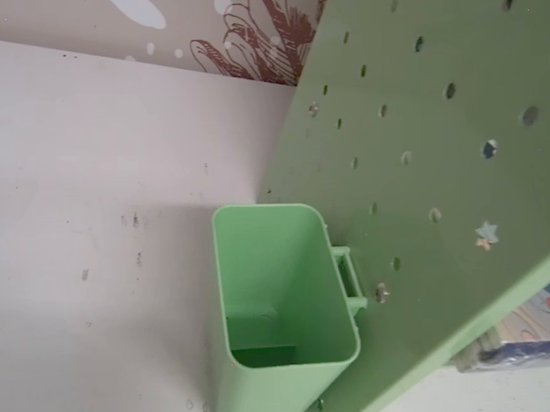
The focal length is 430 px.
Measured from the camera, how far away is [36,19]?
449 mm

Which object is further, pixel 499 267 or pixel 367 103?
pixel 367 103

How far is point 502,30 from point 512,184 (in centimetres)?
4.7

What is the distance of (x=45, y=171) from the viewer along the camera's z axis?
13.64 inches

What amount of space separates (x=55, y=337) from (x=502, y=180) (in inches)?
10.10

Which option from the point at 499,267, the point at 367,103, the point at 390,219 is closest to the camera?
the point at 499,267

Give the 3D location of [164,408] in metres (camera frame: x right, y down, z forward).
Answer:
(-0.069, 0.117, 0.249)

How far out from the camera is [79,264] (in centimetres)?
29.8

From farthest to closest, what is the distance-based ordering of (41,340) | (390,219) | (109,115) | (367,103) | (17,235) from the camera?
(109,115) → (17,235) → (41,340) → (367,103) → (390,219)

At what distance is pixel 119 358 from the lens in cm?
26.1

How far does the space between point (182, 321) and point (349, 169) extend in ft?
0.491

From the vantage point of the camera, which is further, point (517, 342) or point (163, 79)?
point (163, 79)

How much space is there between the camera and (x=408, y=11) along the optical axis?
0.203m

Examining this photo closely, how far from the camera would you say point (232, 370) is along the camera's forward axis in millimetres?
181

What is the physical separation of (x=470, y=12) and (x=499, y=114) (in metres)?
0.040

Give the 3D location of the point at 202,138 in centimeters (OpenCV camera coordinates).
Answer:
(-7.3, -6.0, 42.8)

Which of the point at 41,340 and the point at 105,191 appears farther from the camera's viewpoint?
the point at 105,191

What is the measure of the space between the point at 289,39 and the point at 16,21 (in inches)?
11.39

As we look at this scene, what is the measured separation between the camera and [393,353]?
0.186 m

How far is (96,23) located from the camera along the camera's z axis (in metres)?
0.464

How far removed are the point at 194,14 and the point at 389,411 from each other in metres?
0.408

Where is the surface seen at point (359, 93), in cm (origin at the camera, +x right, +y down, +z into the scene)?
(4.2, -5.3, 23.5)

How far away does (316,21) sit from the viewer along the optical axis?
51.3cm
